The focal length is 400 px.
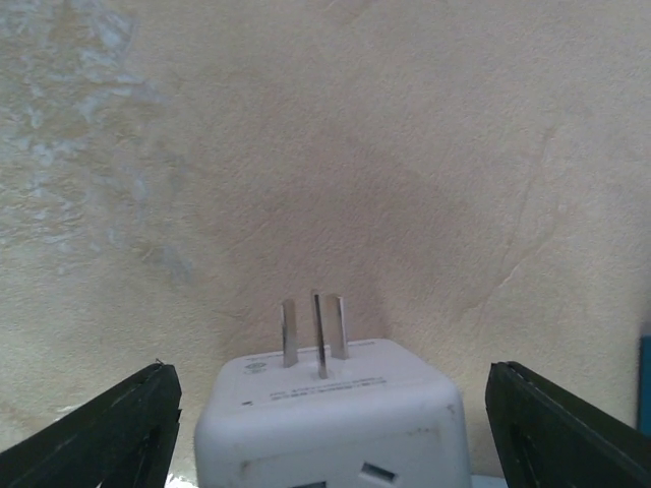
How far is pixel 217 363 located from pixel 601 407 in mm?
141

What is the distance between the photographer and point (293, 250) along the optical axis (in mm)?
133

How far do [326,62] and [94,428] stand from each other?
124 millimetres

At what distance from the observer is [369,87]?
5.44 inches

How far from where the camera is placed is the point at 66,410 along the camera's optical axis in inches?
4.77

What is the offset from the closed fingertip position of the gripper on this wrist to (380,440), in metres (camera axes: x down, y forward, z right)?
(0.004, -0.018, 0.009)

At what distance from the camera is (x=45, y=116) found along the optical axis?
123 mm

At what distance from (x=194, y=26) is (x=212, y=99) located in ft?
0.08

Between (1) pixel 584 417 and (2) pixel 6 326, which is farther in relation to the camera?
(2) pixel 6 326

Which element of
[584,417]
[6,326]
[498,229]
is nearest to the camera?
[584,417]

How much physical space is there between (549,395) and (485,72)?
118 mm

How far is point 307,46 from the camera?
136 millimetres

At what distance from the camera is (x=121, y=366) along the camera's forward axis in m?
0.12

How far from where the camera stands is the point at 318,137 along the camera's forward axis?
0.14m

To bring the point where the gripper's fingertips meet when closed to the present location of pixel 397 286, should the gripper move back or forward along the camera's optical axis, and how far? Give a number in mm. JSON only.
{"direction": "forward", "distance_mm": 42}

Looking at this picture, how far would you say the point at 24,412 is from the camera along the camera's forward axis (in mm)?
119

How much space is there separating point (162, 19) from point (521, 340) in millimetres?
166

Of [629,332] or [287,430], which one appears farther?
[629,332]

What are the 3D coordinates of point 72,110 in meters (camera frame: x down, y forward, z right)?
(-0.043, 0.124, -0.080)

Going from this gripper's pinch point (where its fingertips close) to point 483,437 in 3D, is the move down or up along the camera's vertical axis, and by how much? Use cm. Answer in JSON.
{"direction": "down", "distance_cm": 3.5}

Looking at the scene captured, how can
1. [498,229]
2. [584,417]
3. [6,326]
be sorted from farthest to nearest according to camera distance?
[498,229] → [6,326] → [584,417]

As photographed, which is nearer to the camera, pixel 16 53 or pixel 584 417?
pixel 584 417

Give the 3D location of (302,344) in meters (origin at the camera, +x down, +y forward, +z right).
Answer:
(0.033, 0.132, -0.008)

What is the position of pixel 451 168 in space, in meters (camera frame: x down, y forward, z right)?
(-0.027, 0.142, 0.044)

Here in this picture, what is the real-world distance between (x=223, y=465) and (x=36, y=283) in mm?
90

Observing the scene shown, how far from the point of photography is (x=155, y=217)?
0.415 ft

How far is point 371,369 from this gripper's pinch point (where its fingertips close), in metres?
0.01
